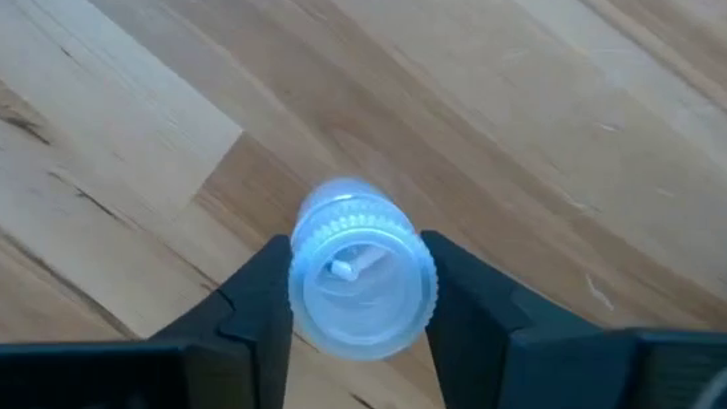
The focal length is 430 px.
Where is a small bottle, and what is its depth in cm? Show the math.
Pixel: (363, 283)
Edge pixels: (291, 268), (433, 268)
Span in the image = 433 − 291 = 142 px
Actual span ≈ 2.8 cm
Depth = focal length × actual span ÷ span in the image = 430 × 2.8 ÷ 142 = 8.5 cm
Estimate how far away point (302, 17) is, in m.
0.146
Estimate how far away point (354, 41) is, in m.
0.146
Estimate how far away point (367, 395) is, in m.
0.162
